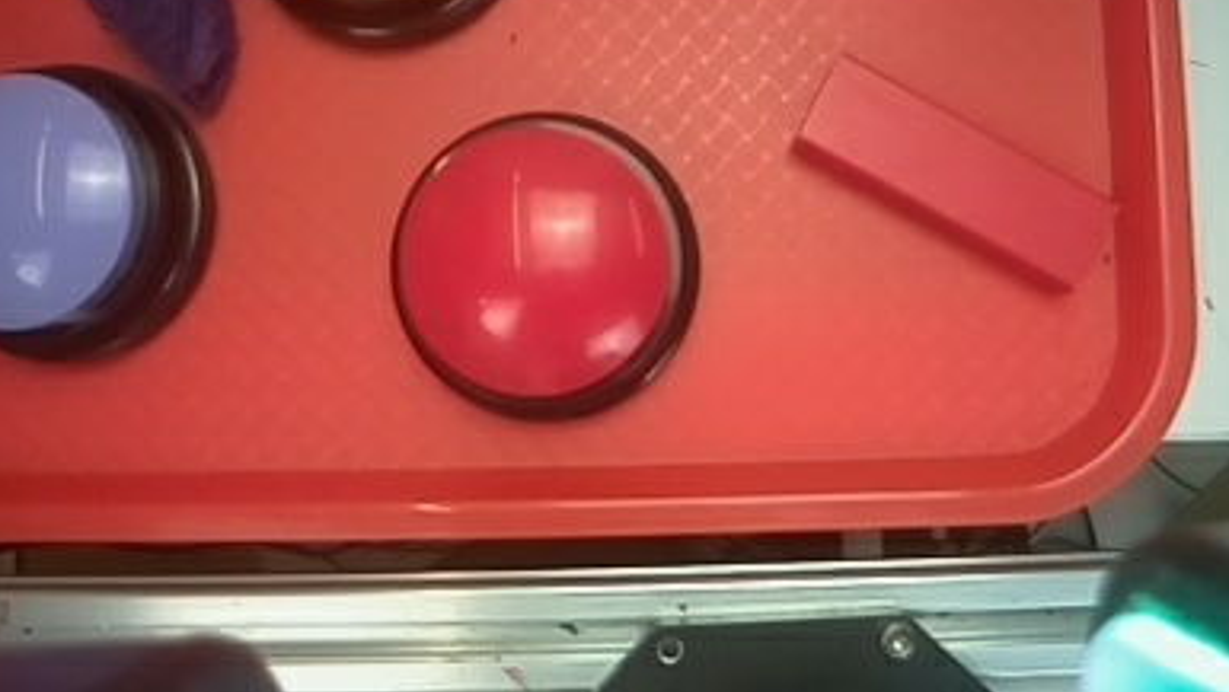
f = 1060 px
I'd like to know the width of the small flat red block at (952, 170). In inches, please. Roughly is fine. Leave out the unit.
1
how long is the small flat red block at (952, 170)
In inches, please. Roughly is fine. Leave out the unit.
4
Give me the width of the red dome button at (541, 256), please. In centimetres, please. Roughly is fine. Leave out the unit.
8
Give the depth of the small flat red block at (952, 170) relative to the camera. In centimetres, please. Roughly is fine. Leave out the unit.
30
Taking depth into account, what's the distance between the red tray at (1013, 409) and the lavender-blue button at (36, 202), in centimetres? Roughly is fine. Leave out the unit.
29
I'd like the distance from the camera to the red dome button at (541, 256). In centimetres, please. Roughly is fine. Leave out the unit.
29
